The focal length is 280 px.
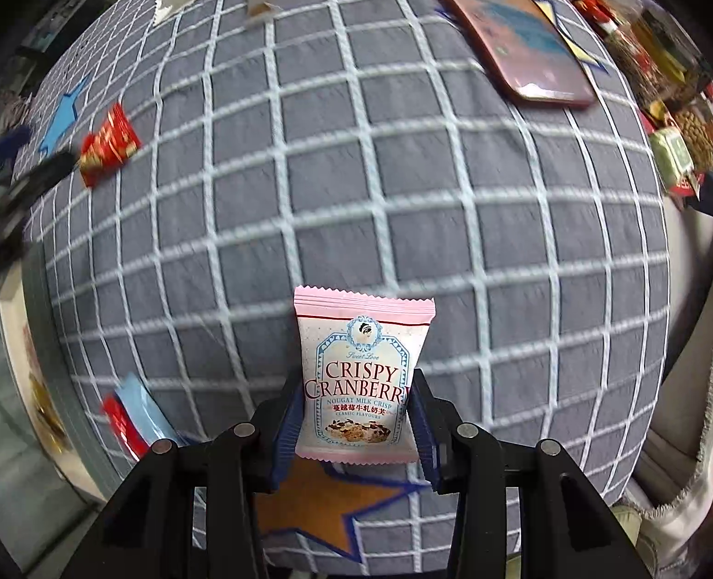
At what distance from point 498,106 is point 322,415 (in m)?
0.193

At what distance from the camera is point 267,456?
64 millimetres

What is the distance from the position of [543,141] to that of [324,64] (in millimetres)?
144

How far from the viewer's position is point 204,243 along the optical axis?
0.505 feet

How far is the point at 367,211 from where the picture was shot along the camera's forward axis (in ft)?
0.476

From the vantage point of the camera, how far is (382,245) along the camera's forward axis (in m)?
0.147

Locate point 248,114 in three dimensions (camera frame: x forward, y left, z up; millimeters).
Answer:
(144, 67, 110)

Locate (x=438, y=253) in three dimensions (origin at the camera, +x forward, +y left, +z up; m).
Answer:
(0.145, -0.043, 0.019)

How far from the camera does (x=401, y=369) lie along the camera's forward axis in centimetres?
9.9

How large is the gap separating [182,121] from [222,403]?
201 millimetres

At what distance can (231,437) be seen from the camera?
0.065m

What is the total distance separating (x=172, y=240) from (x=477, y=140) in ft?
0.648

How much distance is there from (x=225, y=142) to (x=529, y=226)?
18.9 cm

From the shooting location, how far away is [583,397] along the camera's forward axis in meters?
0.145

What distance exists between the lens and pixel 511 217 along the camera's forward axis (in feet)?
0.457

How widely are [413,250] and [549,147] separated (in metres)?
0.116

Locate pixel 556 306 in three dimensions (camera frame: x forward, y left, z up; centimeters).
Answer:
(14.2, -12.2, -0.9)

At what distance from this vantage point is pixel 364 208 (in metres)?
0.145
